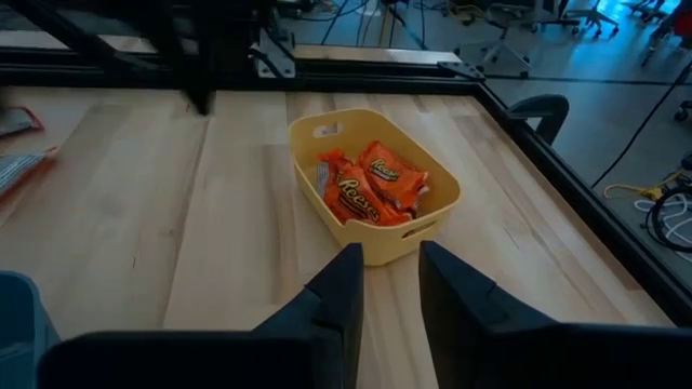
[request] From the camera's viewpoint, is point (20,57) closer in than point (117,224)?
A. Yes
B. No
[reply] B
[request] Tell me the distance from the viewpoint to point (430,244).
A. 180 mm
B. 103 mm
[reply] B
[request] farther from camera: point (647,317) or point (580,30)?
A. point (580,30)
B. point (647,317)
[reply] A
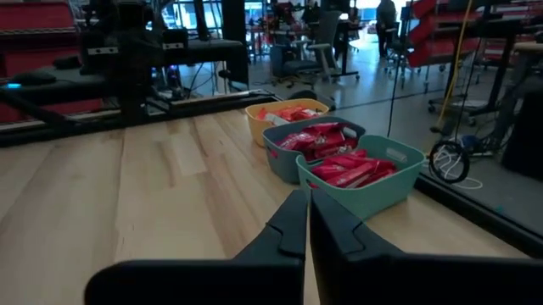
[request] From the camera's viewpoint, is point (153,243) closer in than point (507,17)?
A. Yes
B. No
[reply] A
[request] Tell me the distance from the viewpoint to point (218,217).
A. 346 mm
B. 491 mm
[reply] A
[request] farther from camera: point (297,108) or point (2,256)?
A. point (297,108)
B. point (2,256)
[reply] A
